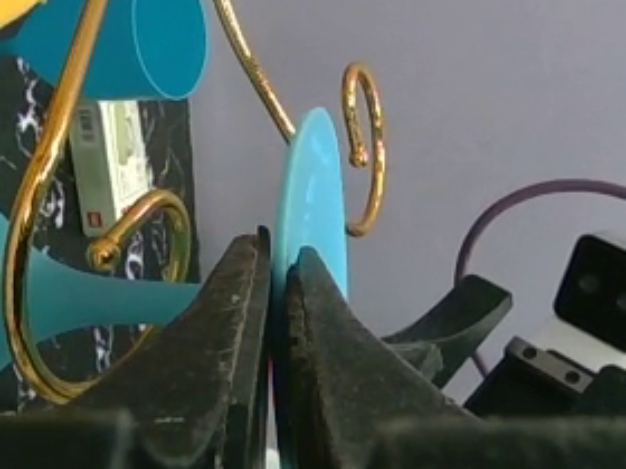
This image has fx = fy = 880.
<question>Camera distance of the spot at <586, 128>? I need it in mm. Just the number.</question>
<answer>765</answer>
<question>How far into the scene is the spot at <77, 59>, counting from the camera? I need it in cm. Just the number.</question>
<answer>14.9</answer>
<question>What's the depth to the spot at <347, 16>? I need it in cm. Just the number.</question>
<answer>82.8</answer>
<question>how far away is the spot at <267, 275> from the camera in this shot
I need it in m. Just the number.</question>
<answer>0.120</answer>
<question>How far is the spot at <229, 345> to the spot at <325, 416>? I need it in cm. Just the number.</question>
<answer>2.3</answer>
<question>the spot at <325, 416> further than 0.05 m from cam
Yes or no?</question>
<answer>yes</answer>
